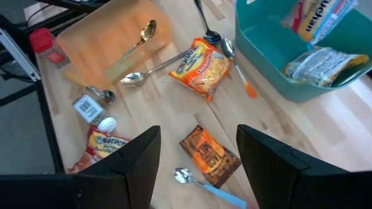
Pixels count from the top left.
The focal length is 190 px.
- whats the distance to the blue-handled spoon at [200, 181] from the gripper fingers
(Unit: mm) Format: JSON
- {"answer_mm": 322}
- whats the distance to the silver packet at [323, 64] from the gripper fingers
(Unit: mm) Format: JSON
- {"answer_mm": 395}
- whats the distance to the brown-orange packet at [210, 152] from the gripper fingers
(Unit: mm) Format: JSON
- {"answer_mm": 307}
